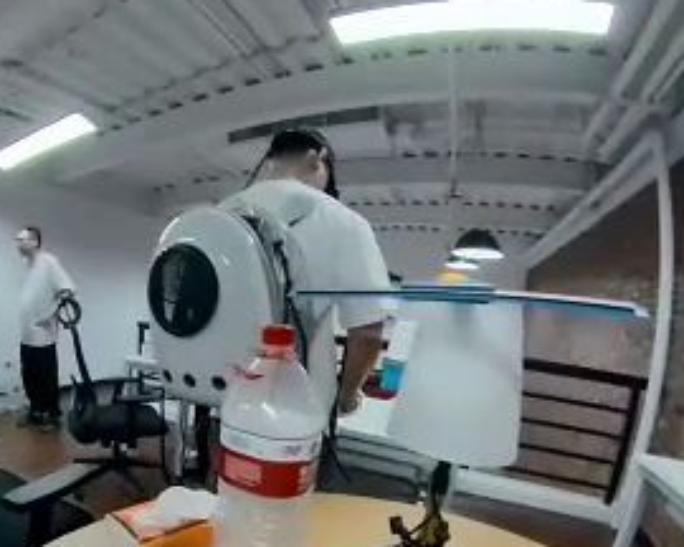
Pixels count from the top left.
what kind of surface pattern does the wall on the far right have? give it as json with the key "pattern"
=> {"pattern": "brick"}
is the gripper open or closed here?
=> can't tell, no gripper clearly visible
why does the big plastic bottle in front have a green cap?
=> it doesn't, the cap on that bottle is red.
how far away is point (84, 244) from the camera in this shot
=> roughly 370.5 cm
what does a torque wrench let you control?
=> it lets you control how tightly a bolt or nut gets turned.
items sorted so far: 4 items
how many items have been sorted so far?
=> 4 items
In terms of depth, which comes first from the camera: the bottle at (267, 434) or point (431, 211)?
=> the bottle at (267, 434)
